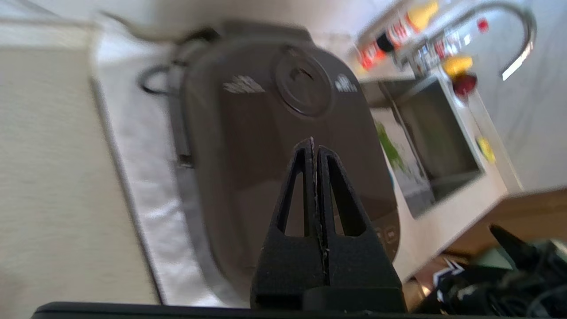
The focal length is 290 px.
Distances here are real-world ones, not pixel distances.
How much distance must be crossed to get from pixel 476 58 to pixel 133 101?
1.089m

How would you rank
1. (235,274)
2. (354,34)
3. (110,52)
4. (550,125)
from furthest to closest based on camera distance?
(550,125) → (354,34) → (110,52) → (235,274)

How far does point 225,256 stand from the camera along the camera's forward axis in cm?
28.4

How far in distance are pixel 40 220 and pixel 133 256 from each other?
4.62 inches

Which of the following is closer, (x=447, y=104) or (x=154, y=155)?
(x=154, y=155)

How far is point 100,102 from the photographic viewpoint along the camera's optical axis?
1.406ft

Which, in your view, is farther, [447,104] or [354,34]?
[447,104]

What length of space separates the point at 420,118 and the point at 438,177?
0.767 ft

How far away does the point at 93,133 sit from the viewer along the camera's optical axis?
0.413 metres

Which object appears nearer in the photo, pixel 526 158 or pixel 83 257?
pixel 83 257

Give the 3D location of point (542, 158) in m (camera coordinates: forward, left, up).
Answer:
(0.943, -0.849, 0.024)

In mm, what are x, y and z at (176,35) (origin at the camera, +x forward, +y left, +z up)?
(481, 184, 220)

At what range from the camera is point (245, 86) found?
0.325 metres

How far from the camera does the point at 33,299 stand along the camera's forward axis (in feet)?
1.069

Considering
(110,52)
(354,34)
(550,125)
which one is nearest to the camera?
(110,52)

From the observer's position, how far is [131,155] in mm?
424

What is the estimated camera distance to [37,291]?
33.0 cm

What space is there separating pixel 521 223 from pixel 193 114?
1.690 metres

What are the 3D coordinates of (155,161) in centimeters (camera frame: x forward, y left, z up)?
(43.8, 19.7, 0.7)

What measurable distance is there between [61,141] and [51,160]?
0.097 feet

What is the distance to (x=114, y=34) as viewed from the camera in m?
0.420

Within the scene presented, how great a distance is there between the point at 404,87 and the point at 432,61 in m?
0.111

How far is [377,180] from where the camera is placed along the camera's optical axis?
15.04 inches
